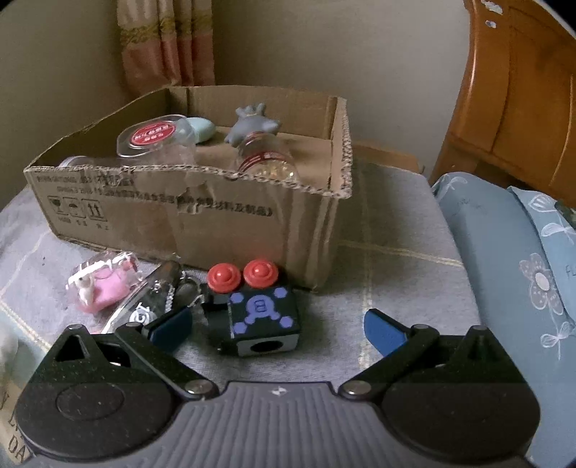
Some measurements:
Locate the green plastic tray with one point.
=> This photo doesn't show any green plastic tray.
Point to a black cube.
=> 257,322
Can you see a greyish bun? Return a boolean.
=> False
